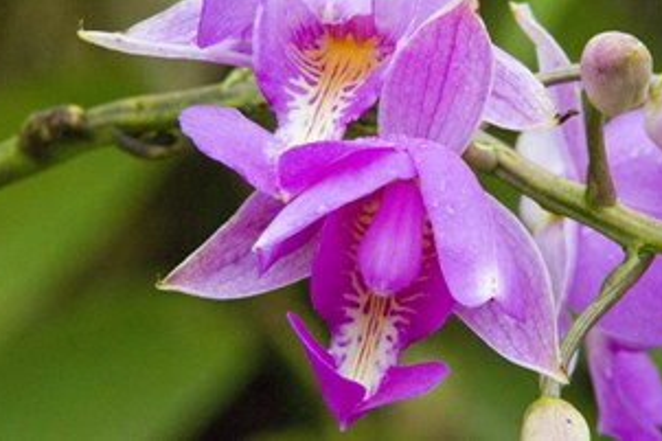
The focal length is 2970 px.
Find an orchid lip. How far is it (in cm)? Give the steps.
Location: (327, 82)
Edges: (292, 141), (358, 34)
Apparent size = √((358 − 292)² + (141 − 34)²) = 126 px
Physical size ≈ 1.2 cm
Depth = focal length × physical size / apparent size = 2970 × 1.2 / 126 = 28.3 cm
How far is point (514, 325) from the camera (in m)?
0.283
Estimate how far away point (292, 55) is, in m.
0.289
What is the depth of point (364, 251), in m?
0.278
